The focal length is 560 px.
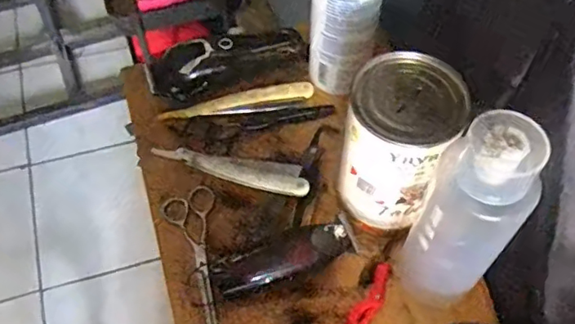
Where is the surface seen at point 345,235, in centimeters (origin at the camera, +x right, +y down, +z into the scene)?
(4.8, 6.1, 46.2)

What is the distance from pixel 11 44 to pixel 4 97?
0.653 ft

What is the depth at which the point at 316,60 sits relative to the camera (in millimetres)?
547

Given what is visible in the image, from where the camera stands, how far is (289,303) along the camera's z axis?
17.87 inches

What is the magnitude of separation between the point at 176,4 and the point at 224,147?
639 mm

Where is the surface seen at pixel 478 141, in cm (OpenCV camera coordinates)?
(10.6, -1.1, 31.1)

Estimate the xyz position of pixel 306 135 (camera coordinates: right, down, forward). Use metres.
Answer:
(0.019, -0.026, 0.537)

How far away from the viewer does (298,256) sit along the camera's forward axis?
0.47 metres

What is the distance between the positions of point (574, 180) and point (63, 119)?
1.60m

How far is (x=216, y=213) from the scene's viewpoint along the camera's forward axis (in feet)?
1.63

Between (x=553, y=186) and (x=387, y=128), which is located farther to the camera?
(x=387, y=128)

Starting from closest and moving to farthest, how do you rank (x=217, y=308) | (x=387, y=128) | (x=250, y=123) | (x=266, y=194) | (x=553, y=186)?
(x=553, y=186) → (x=387, y=128) → (x=217, y=308) → (x=266, y=194) → (x=250, y=123)

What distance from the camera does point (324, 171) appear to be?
19.88 inches

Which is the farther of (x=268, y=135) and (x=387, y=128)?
(x=268, y=135)

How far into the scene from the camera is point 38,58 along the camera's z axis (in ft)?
5.86

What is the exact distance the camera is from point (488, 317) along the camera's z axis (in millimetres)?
442

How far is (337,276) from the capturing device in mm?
462

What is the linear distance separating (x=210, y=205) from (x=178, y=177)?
4.4 centimetres

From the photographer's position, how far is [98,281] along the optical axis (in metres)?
1.40

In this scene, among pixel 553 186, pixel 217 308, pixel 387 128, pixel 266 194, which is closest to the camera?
pixel 553 186

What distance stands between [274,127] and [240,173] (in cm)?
6.4
